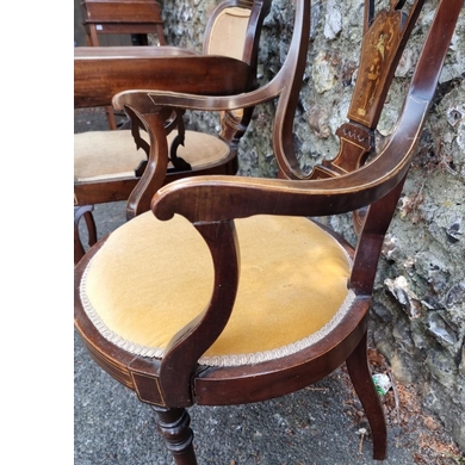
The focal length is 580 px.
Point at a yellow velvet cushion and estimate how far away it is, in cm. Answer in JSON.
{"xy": [184, 281], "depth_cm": 95.3}
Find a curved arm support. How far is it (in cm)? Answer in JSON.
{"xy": [210, 317], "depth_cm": 79.1}
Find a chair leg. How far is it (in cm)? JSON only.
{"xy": [369, 397], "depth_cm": 116.0}
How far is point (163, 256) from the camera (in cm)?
101.1
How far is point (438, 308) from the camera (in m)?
1.19
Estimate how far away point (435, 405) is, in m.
1.29
